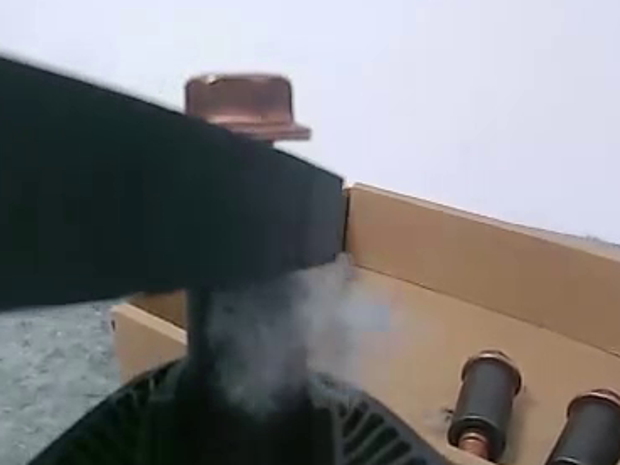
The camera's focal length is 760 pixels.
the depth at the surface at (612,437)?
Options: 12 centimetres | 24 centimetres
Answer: 24 centimetres
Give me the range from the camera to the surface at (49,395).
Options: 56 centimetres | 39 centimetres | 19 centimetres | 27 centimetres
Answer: 27 centimetres
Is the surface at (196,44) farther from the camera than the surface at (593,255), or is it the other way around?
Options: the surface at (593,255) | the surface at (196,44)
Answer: the surface at (196,44)
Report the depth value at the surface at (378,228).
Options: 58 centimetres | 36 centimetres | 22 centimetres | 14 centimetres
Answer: 36 centimetres
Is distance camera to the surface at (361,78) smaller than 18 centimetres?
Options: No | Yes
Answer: No
